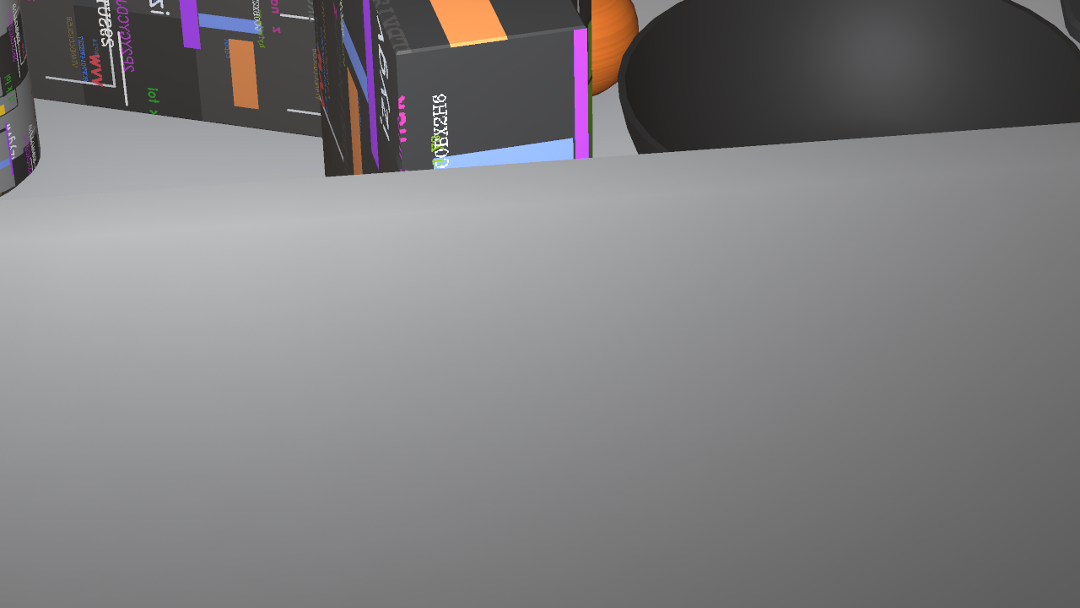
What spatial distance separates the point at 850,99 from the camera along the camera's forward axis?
4.133ft

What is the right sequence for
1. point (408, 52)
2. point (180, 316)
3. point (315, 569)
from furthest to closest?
point (408, 52) > point (315, 569) > point (180, 316)

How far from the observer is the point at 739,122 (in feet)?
4.09

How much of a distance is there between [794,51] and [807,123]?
0.102 ft

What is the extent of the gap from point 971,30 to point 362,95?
34.2 cm

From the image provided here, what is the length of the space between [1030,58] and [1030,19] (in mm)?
16

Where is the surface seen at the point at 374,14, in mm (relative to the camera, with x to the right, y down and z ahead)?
(-53, -92, 948)

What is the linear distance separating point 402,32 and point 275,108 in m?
0.36

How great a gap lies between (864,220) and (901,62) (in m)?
0.47

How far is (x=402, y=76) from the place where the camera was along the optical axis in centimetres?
92.2

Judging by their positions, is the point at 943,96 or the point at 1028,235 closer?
the point at 1028,235

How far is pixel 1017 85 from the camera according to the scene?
1.23m

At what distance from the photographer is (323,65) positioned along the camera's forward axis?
3.558 ft

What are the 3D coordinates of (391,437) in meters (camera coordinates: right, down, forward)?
(-0.041, 0.037, 0.817)

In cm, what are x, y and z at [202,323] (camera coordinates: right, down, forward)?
(-9.0, 0.5, 78.9)

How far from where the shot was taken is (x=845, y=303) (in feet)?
2.65

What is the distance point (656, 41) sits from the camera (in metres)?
1.22

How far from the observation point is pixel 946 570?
866mm

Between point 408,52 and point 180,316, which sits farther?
point 408,52

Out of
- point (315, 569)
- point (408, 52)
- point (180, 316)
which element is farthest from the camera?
point (408, 52)

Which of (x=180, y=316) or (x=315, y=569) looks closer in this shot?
(x=180, y=316)

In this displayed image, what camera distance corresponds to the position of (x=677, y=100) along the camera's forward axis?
1.23 metres

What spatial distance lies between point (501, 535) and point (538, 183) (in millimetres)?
112
